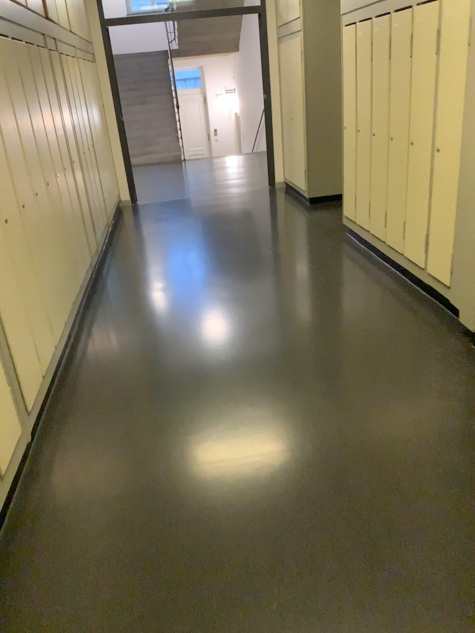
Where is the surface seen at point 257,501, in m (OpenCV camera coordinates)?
(0.08, 0.73, 1.99)

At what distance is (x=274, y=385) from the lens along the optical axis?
2.74 metres

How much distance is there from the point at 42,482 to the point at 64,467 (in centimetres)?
11

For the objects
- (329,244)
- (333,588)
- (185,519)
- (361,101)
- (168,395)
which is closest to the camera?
(333,588)

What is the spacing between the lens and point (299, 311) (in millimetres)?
3539

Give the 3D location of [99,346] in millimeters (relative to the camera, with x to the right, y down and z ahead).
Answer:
(-872, 232, 3342)

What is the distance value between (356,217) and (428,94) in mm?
1663

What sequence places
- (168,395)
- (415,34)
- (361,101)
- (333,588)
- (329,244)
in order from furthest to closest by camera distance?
1. (329,244)
2. (361,101)
3. (415,34)
4. (168,395)
5. (333,588)

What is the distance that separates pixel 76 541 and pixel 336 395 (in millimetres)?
1343

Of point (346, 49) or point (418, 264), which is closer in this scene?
point (418, 264)

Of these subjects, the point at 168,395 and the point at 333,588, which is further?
the point at 168,395

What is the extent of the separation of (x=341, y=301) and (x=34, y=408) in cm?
212

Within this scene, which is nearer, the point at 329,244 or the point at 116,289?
the point at 116,289

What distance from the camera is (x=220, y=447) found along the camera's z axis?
2.31 m

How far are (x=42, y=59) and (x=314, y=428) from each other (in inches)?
115

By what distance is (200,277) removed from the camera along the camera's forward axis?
4.30 m

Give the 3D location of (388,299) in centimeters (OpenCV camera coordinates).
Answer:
(103, -7, 359)

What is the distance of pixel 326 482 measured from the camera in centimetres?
205

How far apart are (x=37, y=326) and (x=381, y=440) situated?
1.68 metres

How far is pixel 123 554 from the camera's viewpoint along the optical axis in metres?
1.82

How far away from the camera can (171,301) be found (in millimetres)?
3881

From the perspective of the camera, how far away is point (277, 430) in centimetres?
239

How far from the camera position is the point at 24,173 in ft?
8.73
